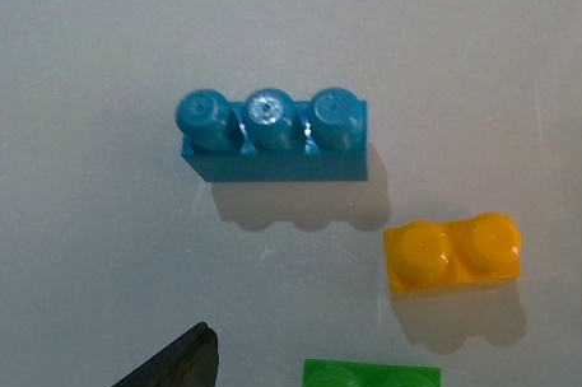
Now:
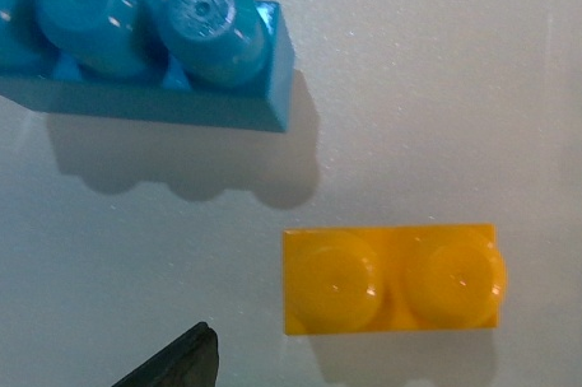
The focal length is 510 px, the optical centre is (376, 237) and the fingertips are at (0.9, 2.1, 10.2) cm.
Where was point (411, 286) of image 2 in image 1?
[466, 248]
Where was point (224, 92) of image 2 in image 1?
[340, 154]
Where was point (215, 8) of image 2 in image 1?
[339, 105]
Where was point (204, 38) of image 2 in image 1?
[334, 122]
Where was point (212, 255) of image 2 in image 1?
[324, 266]
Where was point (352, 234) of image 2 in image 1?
[426, 223]
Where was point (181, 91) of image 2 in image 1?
[314, 156]
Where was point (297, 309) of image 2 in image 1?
[399, 272]
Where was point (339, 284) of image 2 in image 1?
[426, 246]
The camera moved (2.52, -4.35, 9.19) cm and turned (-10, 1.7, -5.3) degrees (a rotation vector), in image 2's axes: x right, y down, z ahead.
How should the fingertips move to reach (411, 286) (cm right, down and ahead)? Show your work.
Match in image 1: (466, 248)
Lens distortion: small
Without the rotation = (466, 248) rotated by (10, -1.7, 5.3) degrees = (454, 166)
Parallax in y = 166 - 286 = -120 px
Pixels from centre = 166 - 237 = -71 px
Depth = (focal length × move down - pixels from centre × move ahead) / parallax = (510 × (-4.35) - (-71) × 9.19) / (-120) = (-2218.5 - (-652.49)) / (-120) = -1566.01 / (-120) = 13.1 cm
Right of the camera = (x - centre x) × depth / focal length = (411 - 376) × 13.1 / 510 = 0.9 cm
Down from the camera = (y - centre y) × depth / focal length = (286 - 237) × 13.1 / 510 = 1.3 cm
From the fingertips = (right, down, depth) - fingertips = (0.9, 1.3, 13.1) - (0.9, 2.1, 10.2) = (0.0, -0.8, 2.9) cm
Between the fingers? no
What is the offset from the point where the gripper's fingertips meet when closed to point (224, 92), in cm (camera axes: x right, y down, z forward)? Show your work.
Match in image 1: (340, 154)
Lens distortion: small
Without the rotation = (340, 154) rotated by (10, -1.7, 5.3) degrees = (335, 55)
Parallax in x = 335 - 224 = 111 px
Pixels from centre = 335 - 376 = -41 px
Depth = (focal length × move right - pixels from centre × move ahead) / parallax = (510 × 2.52 - (-41) × 9.19) / 111 = (1285.2 - (-376.79)) / 111 = 1661.99 / 111 = 15.0 cm
Right of the camera = (x - centre x) × depth / focal length = (224 - 376) × 15.0 / 510 = -4.5 cm
Down from the camera = (y - centre y) × depth / focal length = (92 - 237) × 15.0 / 510 = -4.3 cm
From the fingertips = (right, down, depth) - fingertips = (-4.5, -4.3, 15.0) - (0.9, 2.1, 10.2) = (-5.4, -6.4, 4.8) cm
Between the fingers? no
